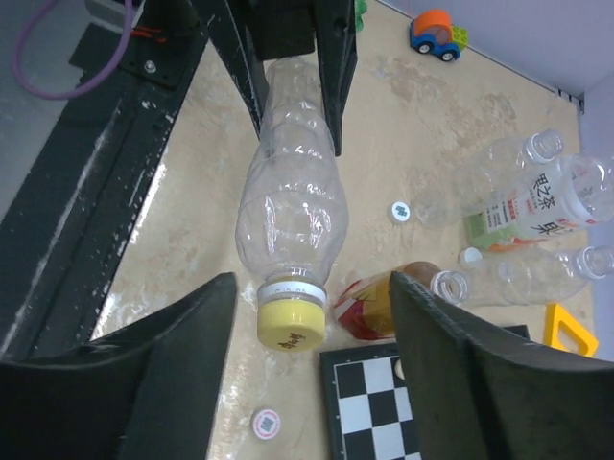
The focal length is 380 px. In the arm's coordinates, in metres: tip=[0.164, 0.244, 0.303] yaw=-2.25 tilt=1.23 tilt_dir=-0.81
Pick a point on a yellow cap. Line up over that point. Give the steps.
Yellow cap: pixel (291, 325)
Where the gripper would land: (299, 287)
Gap right in the picture: about -0.004 m
Gap up in the picture: about -0.016 m
Picture right, in the arm's axes = (cos(yaw), sin(yaw)) = (cos(-2.25), sin(-2.25)) = (-0.628, -0.778)
Picture up, in the arm's axes = (-sin(yaw), cos(yaw)) = (0.778, -0.628)
Move = gap right * picture right + gap up * picture up = -0.004 * (-0.628, -0.778) + (-0.016) * (0.778, -0.628) = (-0.010, 0.013) m
Target = tip + move = (0.164, 0.244) + (-0.010, 0.013) = (0.154, 0.257) m
Distance to move = sqrt((-0.010)^2 + 0.013^2) = 0.016 m
Lined up to begin with (within 0.02 m)? 0.016 < 0.02, so yes
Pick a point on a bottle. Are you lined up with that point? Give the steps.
Bottle: pixel (293, 219)
Where the gripper would land: (299, 287)
Gap right in the picture: about -0.002 m
Gap up in the picture: about 0.033 m
Picture right, in the arm's axes = (cos(yaw), sin(yaw)) = (cos(-2.25), sin(-2.25)) = (-0.628, -0.778)
Picture up, in the arm's axes = (-sin(yaw), cos(yaw)) = (0.778, -0.628)
Move = gap right * picture right + gap up * picture up = -0.002 * (-0.628, -0.778) + 0.033 * (0.778, -0.628) = (0.027, -0.019) m
Target = tip + move = (0.164, 0.244) + (0.027, -0.019) = (0.191, 0.225) m
Distance to move = sqrt(0.027^2 + (-0.019)^2) = 0.033 m
Lined up (within 0.02 m)? 0.033 >= 0.02, so no
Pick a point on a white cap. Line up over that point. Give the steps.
White cap: pixel (265, 421)
Where the gripper would land: (299, 287)
Gap right in the picture: about 0.050 m (as if seen from straight overhead; perspective puts the point's pixel left of the landing spot)
Gap up in the picture: about -0.087 m
Picture right, in the arm's axes = (cos(yaw), sin(yaw)) = (cos(-2.25), sin(-2.25)) = (-0.628, -0.778)
Picture up, in the arm's axes = (-sin(yaw), cos(yaw)) = (0.778, -0.628)
Move = gap right * picture right + gap up * picture up = 0.050 * (-0.628, -0.778) + (-0.087) * (0.778, -0.628) = (-0.099, 0.016) m
Target = tip + move = (0.164, 0.244) + (-0.099, 0.016) = (0.065, 0.260) m
Distance to move = sqrt((-0.099)^2 + 0.016^2) = 0.100 m
Lined up to begin with (within 0.02 m)? 0.100 >= 0.02, so no
